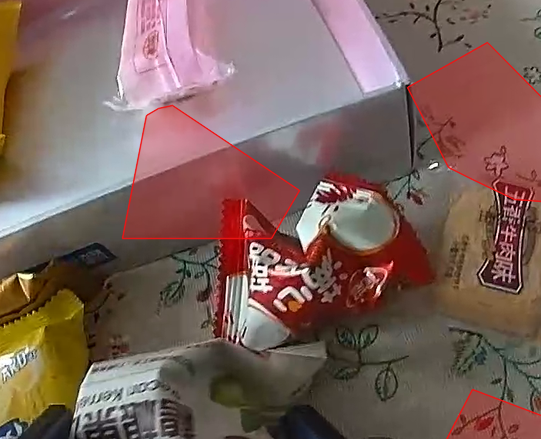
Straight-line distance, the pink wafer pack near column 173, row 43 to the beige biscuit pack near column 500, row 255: 5.8 inches.
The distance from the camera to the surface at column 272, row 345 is 6.8 inches.
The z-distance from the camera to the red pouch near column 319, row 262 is 6.0 inches.
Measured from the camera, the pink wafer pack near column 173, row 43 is 8.7 inches away.
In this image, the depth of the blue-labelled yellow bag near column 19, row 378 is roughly 6.7 inches.
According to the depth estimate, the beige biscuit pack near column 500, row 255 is 6.2 inches from the camera.
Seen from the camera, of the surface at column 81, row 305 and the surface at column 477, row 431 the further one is the surface at column 81, row 305.
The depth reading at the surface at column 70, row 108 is 10.4 inches.
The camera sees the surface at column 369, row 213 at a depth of 6.3 inches.
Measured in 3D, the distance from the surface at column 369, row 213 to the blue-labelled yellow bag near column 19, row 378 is 4.8 inches.
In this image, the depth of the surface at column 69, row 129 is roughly 10.1 inches.
